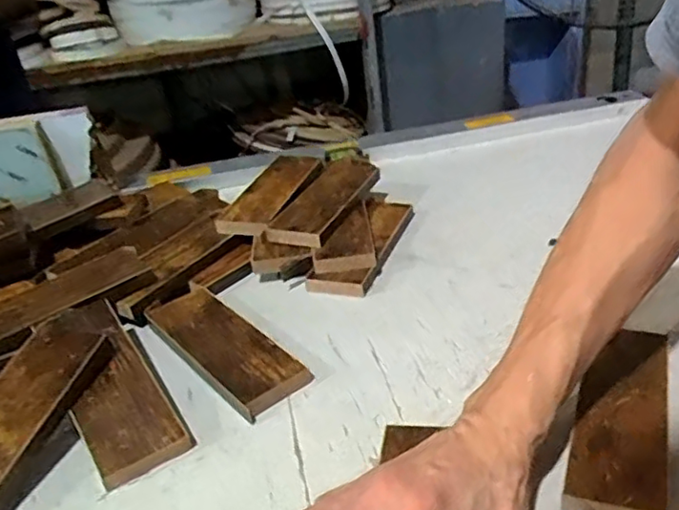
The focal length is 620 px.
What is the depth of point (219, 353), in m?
0.520
